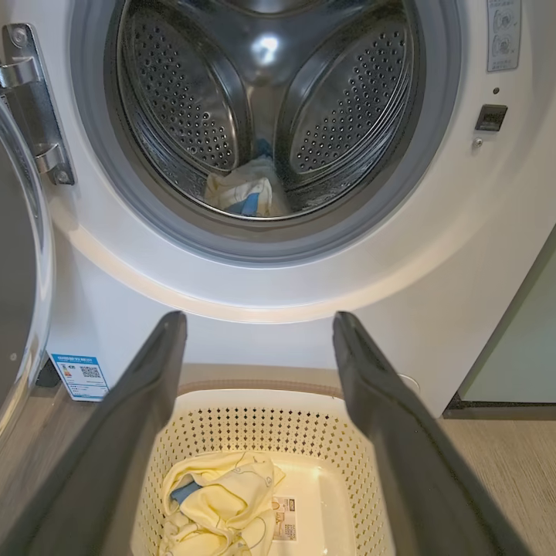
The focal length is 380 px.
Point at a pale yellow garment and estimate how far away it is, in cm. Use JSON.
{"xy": [220, 523], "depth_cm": 42.9}
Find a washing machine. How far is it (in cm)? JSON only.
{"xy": [415, 109], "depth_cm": 34.0}
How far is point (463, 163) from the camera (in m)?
0.360
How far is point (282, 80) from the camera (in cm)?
38.1
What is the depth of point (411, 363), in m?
0.518
